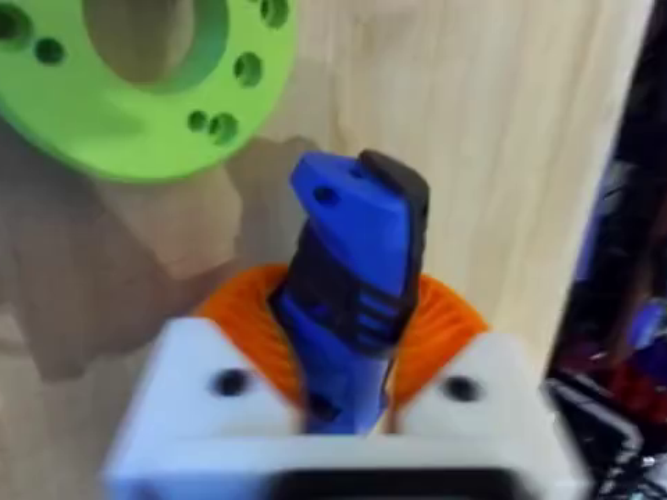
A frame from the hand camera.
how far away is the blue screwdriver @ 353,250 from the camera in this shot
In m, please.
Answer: 0.162 m.
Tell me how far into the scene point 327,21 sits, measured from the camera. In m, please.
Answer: 0.182 m.
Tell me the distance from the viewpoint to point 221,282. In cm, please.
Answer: 19.7 cm.
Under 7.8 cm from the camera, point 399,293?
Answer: No.
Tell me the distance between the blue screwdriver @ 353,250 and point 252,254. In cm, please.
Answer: 5.6 cm.
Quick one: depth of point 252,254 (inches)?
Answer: 8.0 in.
